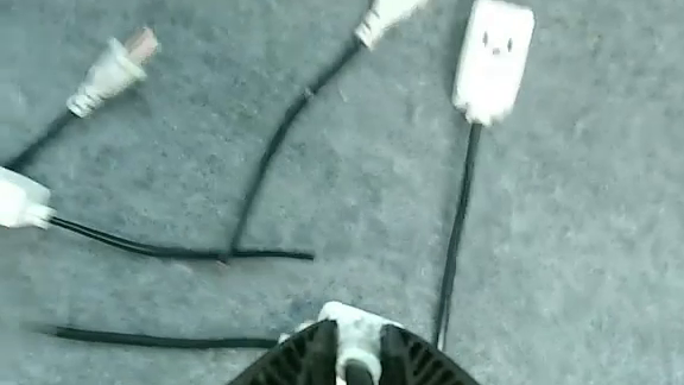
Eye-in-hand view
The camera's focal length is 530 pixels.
How long is the white plug at 500,29, measured along its longest visible side (cm)? 5.7
What does the white plug at 500,29 measure across (cm)? 2.9
